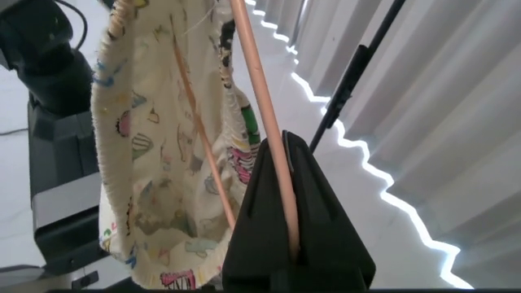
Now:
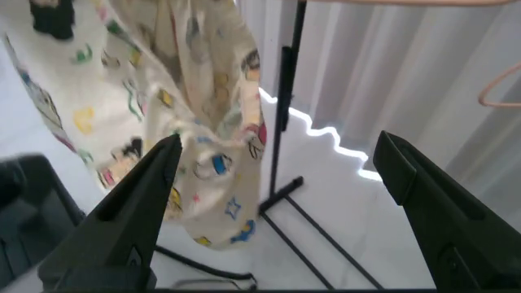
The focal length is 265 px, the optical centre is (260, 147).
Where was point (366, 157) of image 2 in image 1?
[391, 182]
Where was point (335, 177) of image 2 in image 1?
[354, 191]
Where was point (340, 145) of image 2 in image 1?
[369, 162]
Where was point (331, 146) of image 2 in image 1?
[359, 161]
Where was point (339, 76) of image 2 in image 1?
[390, 94]
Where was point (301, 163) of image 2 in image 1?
[324, 168]
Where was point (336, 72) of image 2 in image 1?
[389, 89]
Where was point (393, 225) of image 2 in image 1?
[397, 255]
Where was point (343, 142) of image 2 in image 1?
[372, 159]
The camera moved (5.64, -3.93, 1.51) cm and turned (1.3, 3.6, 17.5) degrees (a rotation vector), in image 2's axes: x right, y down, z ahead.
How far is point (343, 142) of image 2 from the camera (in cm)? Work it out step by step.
Match in image 1: (372, 159)
Lens distortion: small
Corrected for the turn = (372, 159) rotated by (-1.3, -3.6, -17.5) degrees = (352, 134)
Disparity in x = 352 - 343 = 9 px, too small to triangulate
Depth by eye: about 136.7 cm
